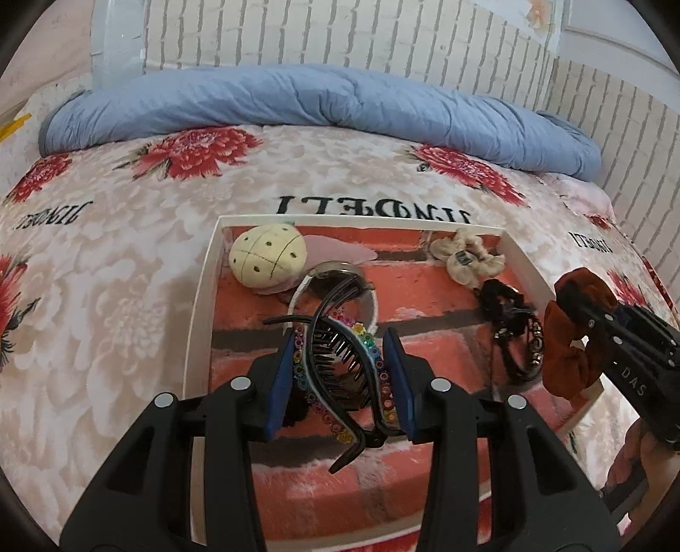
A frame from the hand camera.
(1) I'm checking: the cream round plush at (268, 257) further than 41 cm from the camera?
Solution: no
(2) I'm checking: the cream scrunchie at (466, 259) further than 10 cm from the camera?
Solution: yes
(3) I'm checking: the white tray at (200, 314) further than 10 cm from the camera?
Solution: yes
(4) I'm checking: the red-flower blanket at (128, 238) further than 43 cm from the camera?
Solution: no
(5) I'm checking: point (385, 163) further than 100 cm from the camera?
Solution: no
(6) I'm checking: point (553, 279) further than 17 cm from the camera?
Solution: yes
